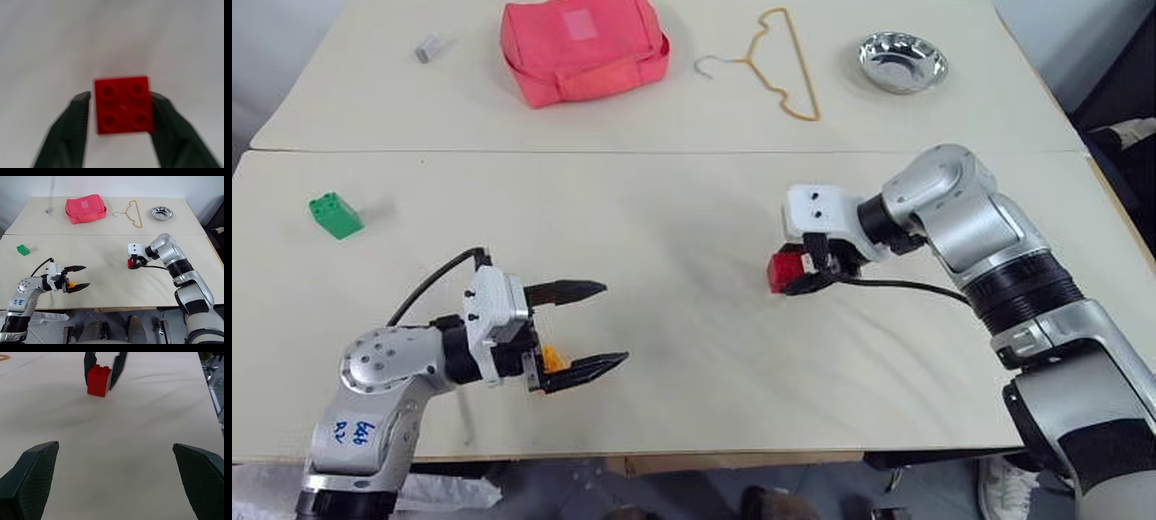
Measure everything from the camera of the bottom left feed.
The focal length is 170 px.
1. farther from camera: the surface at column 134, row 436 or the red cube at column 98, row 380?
The red cube at column 98, row 380.
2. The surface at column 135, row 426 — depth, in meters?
0.235 meters.
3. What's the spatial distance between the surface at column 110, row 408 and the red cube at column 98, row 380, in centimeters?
5.3 centimeters.
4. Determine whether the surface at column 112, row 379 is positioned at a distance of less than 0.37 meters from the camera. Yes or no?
Yes.
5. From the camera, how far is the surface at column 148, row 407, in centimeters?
27.7 centimeters.
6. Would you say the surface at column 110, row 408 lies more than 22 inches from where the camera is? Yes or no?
No.
